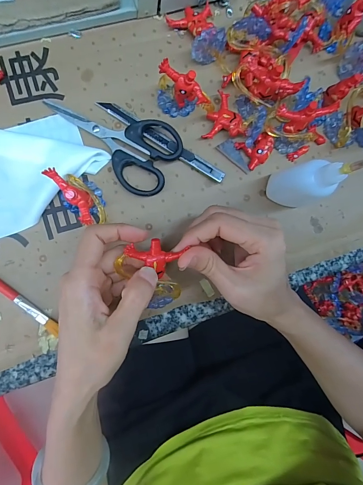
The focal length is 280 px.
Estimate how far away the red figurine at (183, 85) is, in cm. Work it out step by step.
Edges: (164, 59), (213, 110)
Actual span parallel to the image plane ~ 6.3 cm
Apparent span = sqrt((213 - 164)**2 + (110 - 59)**2) = 71 px
Distance from the camera = focal length * actual span / apparent span = 280 * 6.3 / 71 = 24.8 cm
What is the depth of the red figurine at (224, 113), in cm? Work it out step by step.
Edges: (219, 91), (219, 132)
Actual span parallel to the image plane ~ 3.9 cm
Apparent span = 132 - 91 = 41 px
Distance from the camera = focal length * actual span / apparent span = 280 * 3.9 / 41 = 26.6 cm
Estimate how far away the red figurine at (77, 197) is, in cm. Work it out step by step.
Edges: (50, 167), (94, 224)
Actual span parallel to the image plane ~ 6.0 cm
Apparent span = sqrt((94 - 50)**2 + (224 - 167)**2) = 72 px
Distance from the camera = focal length * actual span / apparent span = 280 * 6.0 / 72 = 23.3 cm
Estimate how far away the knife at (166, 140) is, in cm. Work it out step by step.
Edges: (100, 102), (223, 178)
Actual span parallel to the image plane ~ 13.5 cm
Apparent span = sqrt((223 - 100)**2 + (178 - 102)**2) = 145 px
Distance from the camera = focal length * actual span / apparent span = 280 * 13.5 / 145 = 26.1 cm
